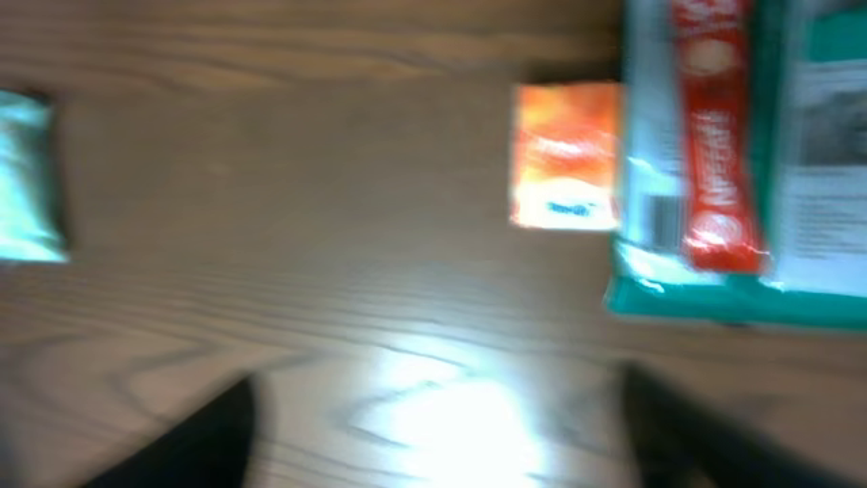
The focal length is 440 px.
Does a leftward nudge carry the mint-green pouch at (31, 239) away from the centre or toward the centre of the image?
Away from the centre.

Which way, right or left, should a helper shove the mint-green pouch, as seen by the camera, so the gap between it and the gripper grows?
Left.

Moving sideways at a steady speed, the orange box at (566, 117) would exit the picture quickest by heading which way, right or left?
Right.

